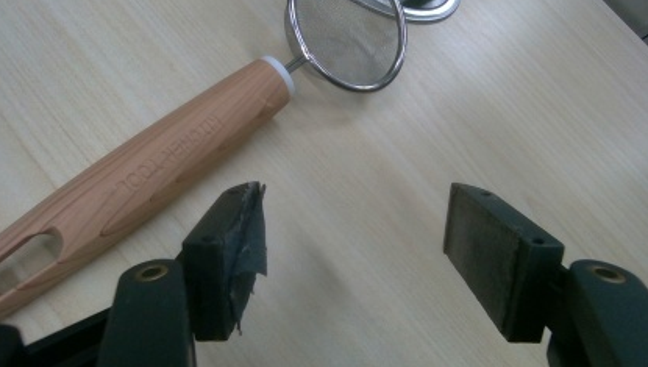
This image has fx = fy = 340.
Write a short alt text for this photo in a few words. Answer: Robot gripper near a wooden-handled strainer
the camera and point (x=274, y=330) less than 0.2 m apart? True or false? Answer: True.
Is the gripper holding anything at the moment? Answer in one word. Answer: No
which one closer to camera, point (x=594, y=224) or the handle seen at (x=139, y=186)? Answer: Pretty sure it's the handle seen at (x=139, y=186).
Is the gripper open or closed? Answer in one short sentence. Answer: The gripper is open.
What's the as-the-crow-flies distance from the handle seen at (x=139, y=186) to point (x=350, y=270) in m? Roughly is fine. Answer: Straight line: 0.09 m.
